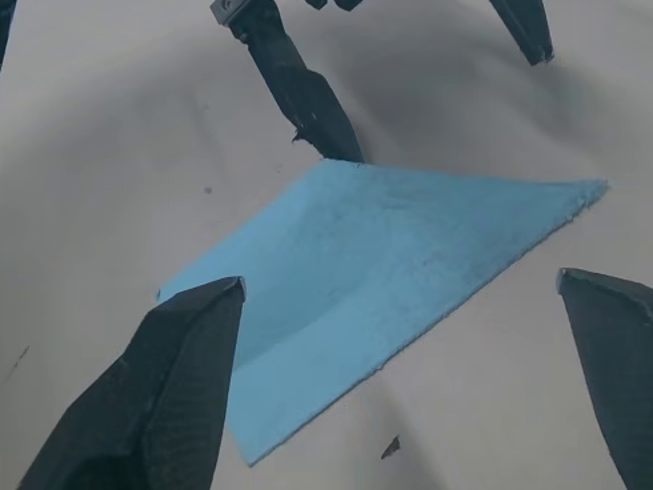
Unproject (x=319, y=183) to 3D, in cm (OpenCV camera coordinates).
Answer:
(-0.3, -2.4, 20.5)

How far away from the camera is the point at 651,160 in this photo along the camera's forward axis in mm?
161

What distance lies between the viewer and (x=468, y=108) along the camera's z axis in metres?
0.20

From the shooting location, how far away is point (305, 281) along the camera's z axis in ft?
0.59

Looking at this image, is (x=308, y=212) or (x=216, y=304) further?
(x=308, y=212)

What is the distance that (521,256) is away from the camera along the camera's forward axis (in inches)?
6.25

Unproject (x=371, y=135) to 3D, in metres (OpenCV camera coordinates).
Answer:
(0.019, -0.045, 0.214)

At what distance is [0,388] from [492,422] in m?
0.17

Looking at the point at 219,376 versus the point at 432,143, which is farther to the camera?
the point at 432,143

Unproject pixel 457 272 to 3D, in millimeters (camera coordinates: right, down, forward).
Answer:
(41, 9, 163)

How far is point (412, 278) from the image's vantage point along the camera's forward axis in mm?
167

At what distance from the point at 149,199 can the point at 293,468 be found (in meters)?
0.14

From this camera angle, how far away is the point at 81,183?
253mm

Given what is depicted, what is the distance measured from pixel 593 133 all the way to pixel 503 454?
0.12 metres

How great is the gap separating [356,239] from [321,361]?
1.81 inches

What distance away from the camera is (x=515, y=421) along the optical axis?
5.14 inches

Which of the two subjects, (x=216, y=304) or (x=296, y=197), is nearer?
(x=216, y=304)

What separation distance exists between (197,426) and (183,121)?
210 millimetres

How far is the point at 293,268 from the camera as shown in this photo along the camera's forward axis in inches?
7.31

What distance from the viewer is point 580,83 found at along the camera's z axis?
0.625 ft

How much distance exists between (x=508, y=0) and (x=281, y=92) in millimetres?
86
